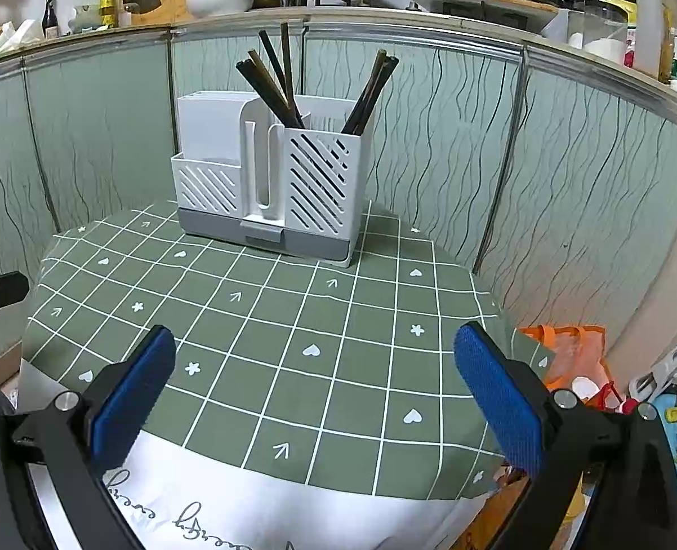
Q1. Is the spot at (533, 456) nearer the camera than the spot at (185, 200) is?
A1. yes

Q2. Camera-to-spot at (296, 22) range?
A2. 58.6 centimeters

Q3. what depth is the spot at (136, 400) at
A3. 7.9 centimeters

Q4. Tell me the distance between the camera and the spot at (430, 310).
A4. 37.1 centimeters

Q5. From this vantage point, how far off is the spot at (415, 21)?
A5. 49.9 centimeters

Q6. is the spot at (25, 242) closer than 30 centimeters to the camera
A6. no

